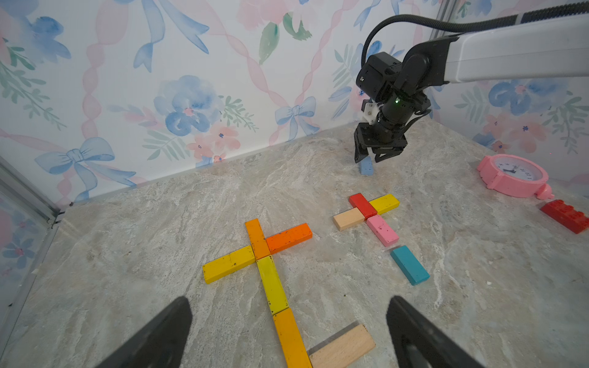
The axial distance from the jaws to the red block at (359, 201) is 0.33 meters.
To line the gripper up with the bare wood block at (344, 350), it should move 0.07 meters to the right and 0.22 meters down.
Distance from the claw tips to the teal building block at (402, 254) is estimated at 0.34 meters.
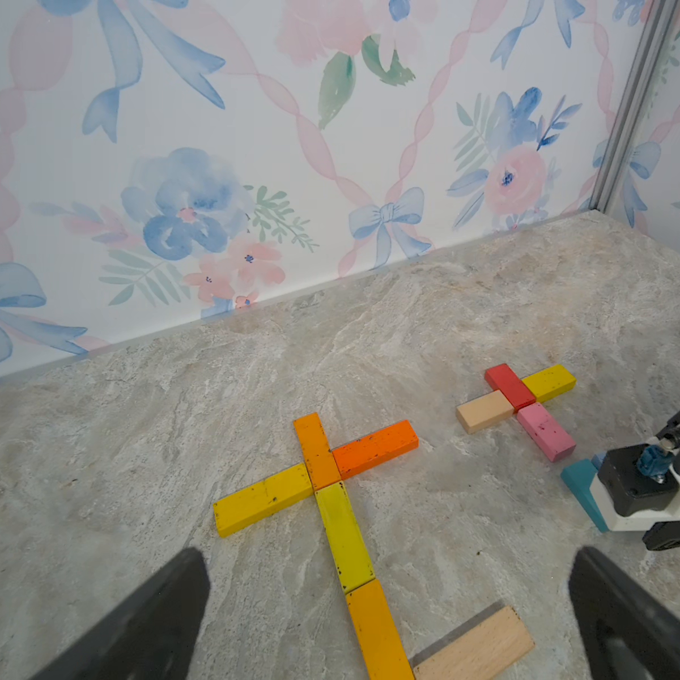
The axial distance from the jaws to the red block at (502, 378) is 0.34 meters.
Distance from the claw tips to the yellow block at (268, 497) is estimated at 0.30 meters.
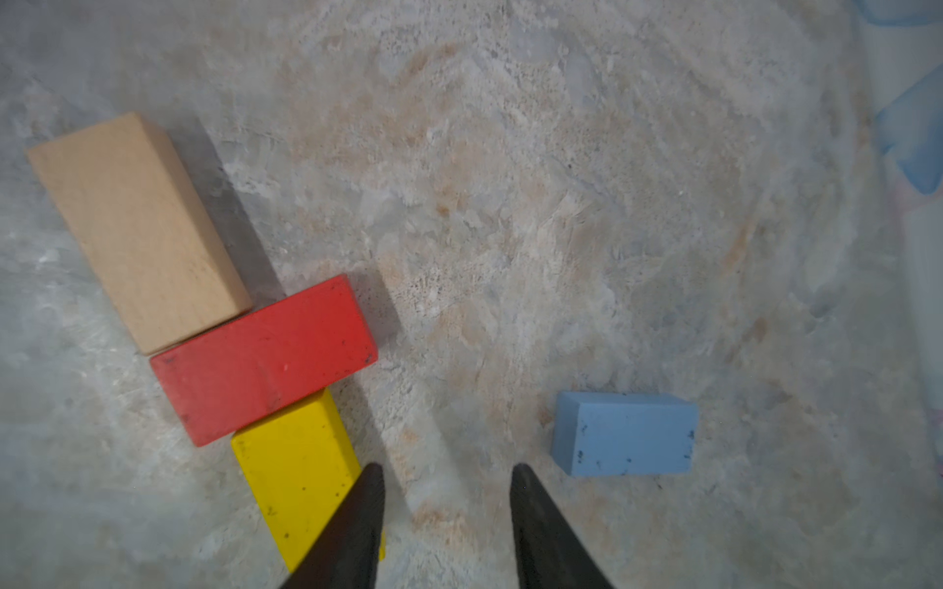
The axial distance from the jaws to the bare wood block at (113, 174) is 0.03 meters.
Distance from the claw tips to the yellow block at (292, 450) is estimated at 0.05 meters.
